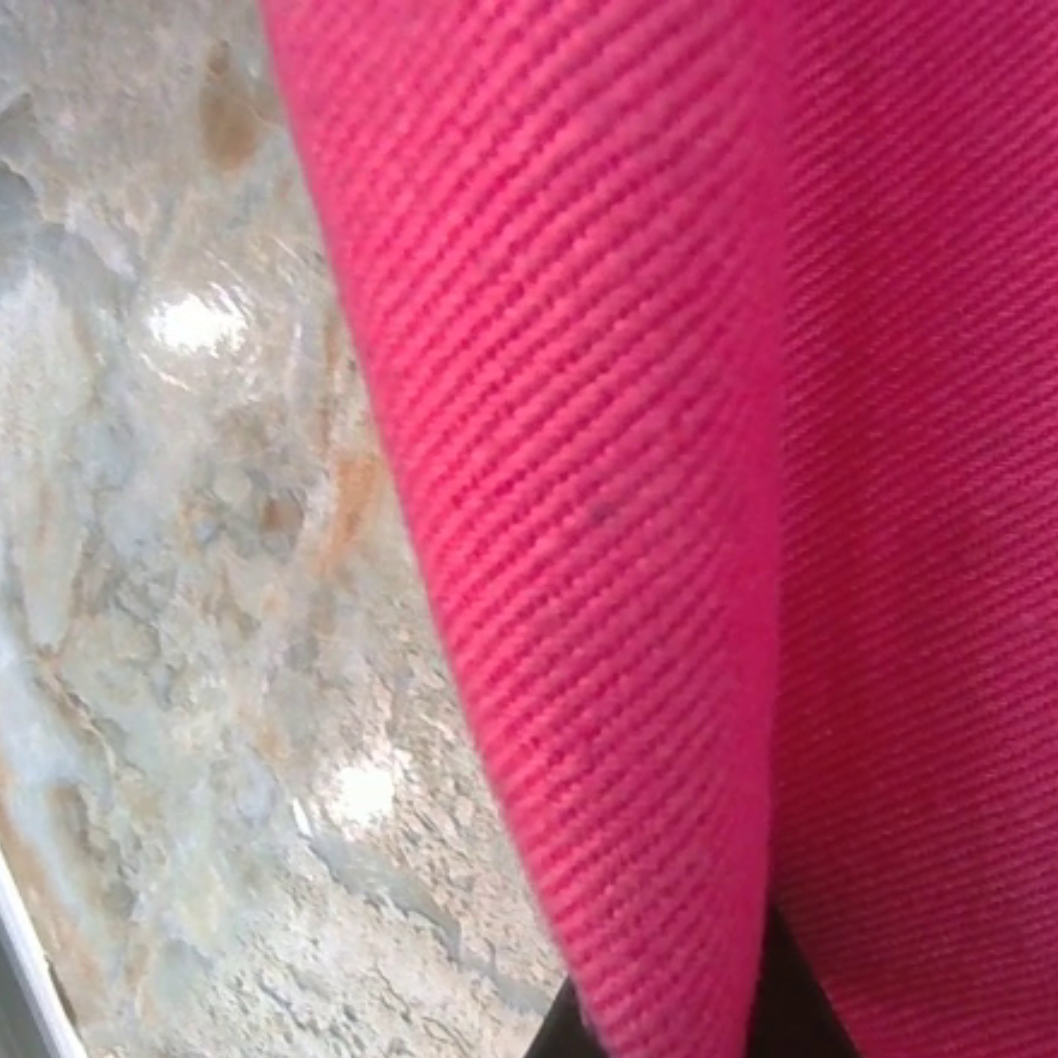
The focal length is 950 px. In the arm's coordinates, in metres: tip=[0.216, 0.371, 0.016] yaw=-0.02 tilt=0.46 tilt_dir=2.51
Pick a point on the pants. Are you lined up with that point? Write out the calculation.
Pants: at (1044, 479)
Spot straight below the gripper: (719, 880)
Gap right in the image ≈ 0.030 m
Gap up in the image ≈ 0.045 m
Image right, in the arm's axes = (cos(yaw), sin(yaw)) = (cos(-0.02), sin(-0.02)) = (1.000, -0.020)
Image up, in the arm's axes = (-sin(yaw), cos(yaw)) = (0.020, 1.000)
Move = gap right * image right + gap up * image up = 0.030 * (1.000, -0.020) + 0.045 * (0.020, 1.000) = (0.031, 0.044) m
New position = tip + move = (0.216, 0.371) + (0.031, 0.044) = (0.247, 0.415) m
Distance to move = sqrt(0.031^2 + 0.044^2) = 0.054 m
Lined up (within 0.02 m)? 0.054 >= 0.02, so no
